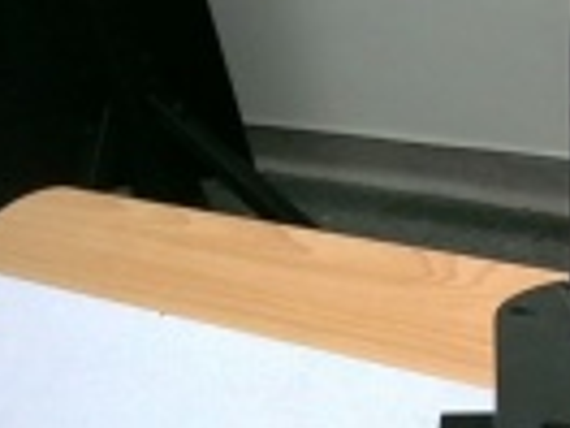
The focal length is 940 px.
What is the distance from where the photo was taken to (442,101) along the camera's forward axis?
5.047 feet

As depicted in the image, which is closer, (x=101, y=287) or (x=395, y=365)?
(x=395, y=365)

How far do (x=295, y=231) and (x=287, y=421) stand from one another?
0.164 metres

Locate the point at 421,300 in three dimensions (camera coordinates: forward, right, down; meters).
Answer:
(0.412, 0.060, 0.038)

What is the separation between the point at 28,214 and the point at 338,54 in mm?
1077

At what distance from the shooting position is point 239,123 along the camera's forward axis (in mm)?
1532

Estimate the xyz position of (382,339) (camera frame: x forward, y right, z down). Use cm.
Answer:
(39.6, 4.1, 5.3)

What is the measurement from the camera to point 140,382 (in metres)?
0.387

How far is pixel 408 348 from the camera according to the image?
0.388m

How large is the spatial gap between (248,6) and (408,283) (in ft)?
4.193

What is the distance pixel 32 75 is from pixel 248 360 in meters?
1.031

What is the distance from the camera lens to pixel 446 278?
42.2 centimetres

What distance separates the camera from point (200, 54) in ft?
4.864

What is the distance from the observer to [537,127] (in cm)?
146.4

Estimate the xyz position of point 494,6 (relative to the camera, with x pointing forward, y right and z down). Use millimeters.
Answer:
(1401, 312, -310)

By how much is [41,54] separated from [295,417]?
3.540 feet

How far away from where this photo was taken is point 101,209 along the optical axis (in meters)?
0.565

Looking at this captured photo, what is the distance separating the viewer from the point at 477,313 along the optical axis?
0.391 meters
